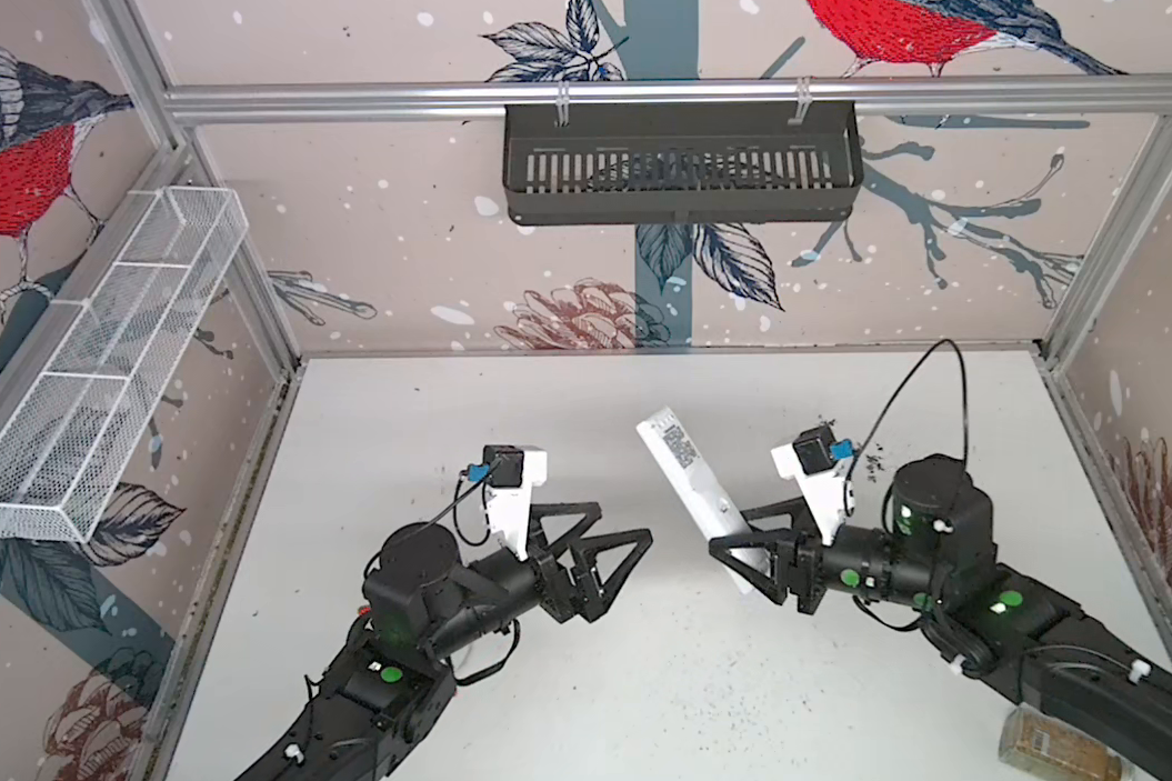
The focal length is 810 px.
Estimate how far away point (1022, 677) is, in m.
0.562
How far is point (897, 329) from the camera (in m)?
1.272
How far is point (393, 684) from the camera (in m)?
0.596
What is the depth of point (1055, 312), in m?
1.236
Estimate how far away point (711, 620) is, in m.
0.960
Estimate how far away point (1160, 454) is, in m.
1.031
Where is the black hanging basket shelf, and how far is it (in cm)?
(564, 164), 97.7 cm
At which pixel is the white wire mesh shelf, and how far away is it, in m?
(139, 294), 0.883 m
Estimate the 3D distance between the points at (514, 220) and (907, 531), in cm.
57.7
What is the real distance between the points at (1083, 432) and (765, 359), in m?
0.479
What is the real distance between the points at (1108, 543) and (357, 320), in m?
1.107
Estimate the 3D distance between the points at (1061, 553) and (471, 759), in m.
0.755
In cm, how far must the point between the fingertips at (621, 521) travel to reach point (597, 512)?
5.0
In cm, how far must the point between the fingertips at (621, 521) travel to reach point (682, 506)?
5.7
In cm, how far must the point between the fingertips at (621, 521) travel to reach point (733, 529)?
10.2
